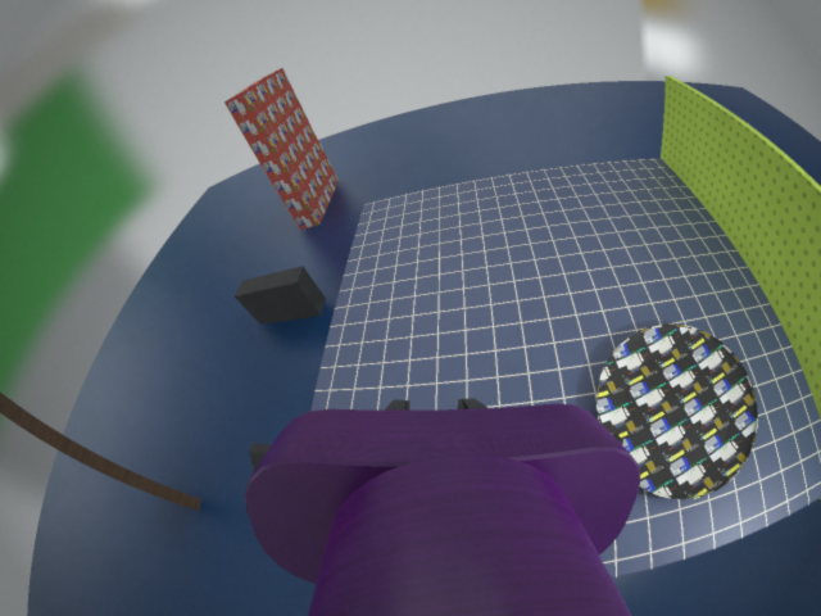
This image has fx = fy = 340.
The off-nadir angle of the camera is 43 deg.
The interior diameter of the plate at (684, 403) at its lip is 27.7 centimetres.
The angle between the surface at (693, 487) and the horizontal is 21 deg.
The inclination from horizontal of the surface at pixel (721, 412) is 0 deg.
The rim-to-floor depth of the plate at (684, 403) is 1.9 centimetres.
